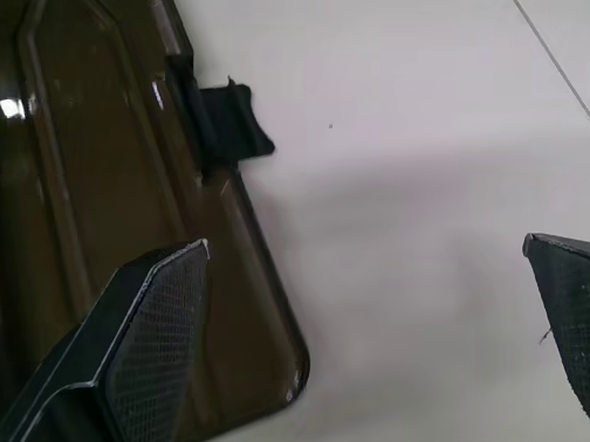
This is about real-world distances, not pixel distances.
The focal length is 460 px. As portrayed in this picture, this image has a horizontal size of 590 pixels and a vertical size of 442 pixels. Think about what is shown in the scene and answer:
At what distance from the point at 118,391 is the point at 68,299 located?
86 mm

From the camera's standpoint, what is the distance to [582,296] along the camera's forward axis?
0.080 metres

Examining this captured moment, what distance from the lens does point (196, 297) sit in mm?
95

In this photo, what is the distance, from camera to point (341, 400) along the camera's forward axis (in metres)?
0.132

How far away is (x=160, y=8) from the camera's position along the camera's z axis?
194mm

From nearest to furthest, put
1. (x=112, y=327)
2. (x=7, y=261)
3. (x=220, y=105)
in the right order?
(x=112, y=327)
(x=7, y=261)
(x=220, y=105)

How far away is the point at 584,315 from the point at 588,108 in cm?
17.5

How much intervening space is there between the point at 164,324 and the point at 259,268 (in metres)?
0.072

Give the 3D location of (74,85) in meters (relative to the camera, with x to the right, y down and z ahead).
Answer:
(-0.081, -0.050, 0.170)

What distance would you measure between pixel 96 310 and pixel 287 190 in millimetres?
103

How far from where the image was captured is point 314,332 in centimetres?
14.1

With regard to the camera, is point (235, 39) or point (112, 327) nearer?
point (112, 327)

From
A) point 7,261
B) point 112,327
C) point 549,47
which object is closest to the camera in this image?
point 112,327

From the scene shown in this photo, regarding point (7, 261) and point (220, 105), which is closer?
point (7, 261)

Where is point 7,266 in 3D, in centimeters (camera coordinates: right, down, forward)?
(-8.6, 1.3, 13.8)

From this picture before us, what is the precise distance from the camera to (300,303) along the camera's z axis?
0.144m

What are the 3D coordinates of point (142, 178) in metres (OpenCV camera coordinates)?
(-0.051, -0.014, 0.156)

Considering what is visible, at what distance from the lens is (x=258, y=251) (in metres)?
0.150

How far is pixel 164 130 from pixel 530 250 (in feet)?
0.410

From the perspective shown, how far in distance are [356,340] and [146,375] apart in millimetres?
84

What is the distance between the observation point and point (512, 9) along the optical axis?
0.791 ft

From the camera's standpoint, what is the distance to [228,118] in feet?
0.570

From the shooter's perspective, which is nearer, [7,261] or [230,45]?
[7,261]
